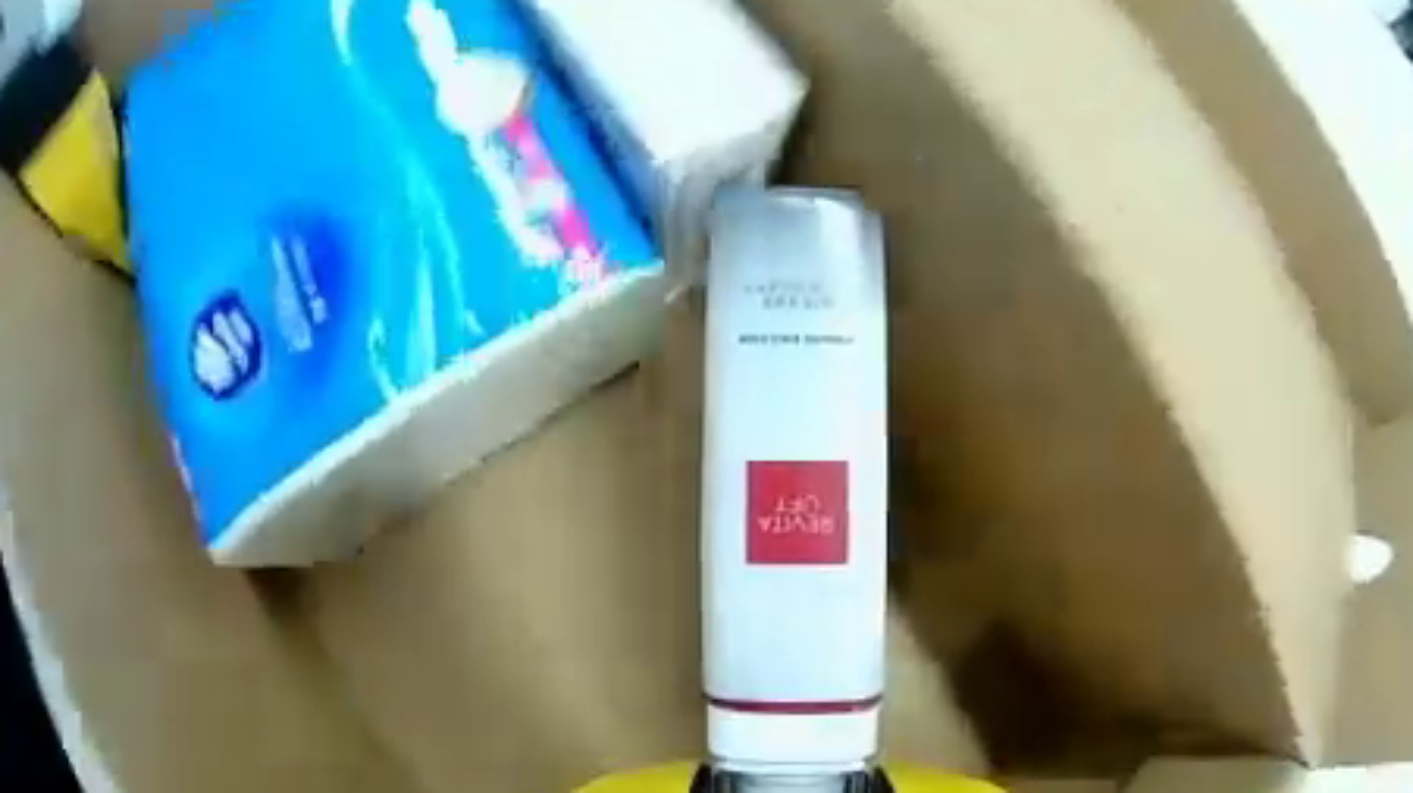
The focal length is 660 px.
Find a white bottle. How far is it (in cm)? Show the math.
Position in the image: (794, 437)
Edge pixels: (703, 551), (885, 551)
Size in pixels = 885 - 703 = 182 px
Physical size ≈ 2.7 cm
Distance from the camera = focal length · physical size / size in pixels = 660 · 2.7 / 182 = 9.8 cm
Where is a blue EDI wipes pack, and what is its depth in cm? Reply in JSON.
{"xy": [383, 217], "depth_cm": 9.0}
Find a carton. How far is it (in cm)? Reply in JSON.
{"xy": [1129, 506], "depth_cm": 9.4}
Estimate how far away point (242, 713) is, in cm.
9.3
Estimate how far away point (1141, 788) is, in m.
0.11
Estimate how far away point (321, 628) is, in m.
0.13
